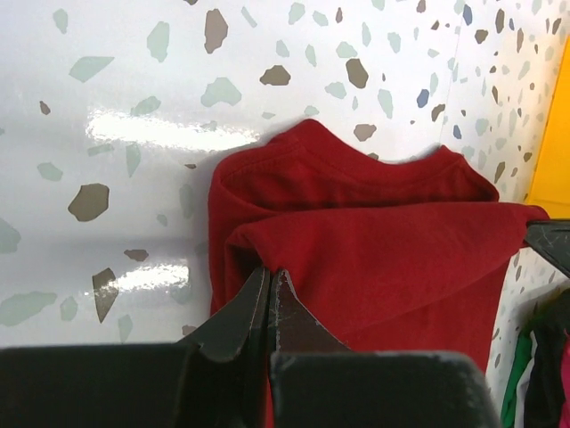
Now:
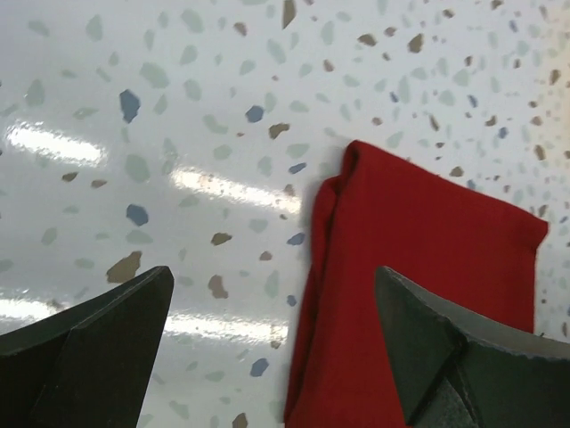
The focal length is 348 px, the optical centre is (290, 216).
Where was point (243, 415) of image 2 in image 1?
out of view
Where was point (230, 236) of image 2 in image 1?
out of view
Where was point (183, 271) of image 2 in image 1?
out of view
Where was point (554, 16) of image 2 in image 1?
[506, 95]
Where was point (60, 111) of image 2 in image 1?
out of view
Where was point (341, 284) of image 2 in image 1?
out of view
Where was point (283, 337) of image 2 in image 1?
out of view
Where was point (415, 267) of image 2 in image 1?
out of view
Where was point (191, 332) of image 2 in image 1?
out of view
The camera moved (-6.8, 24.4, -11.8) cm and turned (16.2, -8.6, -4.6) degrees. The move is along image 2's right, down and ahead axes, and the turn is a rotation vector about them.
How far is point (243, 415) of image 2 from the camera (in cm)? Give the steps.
Match in image 1: out of view, so can't triangulate
Estimated depth ≈ 26.3 cm
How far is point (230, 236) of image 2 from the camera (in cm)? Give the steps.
Match in image 1: out of view, so can't triangulate
Estimated depth ≈ 26.0 cm
